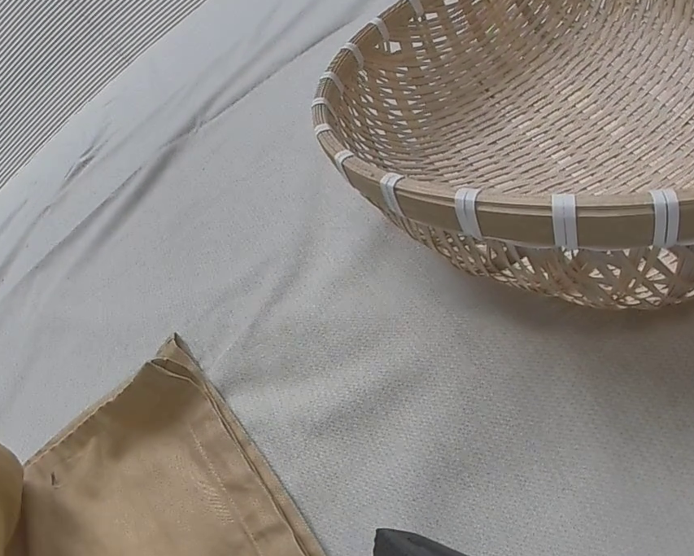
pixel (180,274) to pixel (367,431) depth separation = 123 mm.
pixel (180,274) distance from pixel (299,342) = 138 mm.
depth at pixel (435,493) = 171 mm.
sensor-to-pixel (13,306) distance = 423 mm.
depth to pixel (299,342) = 242 mm.
